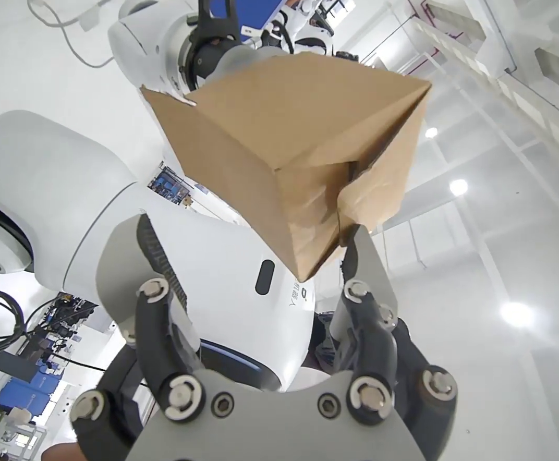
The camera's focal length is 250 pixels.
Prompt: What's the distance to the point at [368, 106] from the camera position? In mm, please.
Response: Looks like 106 millimetres.

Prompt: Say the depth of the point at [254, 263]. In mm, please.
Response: That's 440 millimetres.

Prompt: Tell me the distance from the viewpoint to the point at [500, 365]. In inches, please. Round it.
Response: 108 inches or so.

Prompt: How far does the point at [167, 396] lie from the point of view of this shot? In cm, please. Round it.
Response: 6 centimetres from the camera.

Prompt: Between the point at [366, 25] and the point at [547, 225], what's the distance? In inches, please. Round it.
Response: Approximately 273 inches.

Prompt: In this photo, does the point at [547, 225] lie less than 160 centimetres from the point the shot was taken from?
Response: no

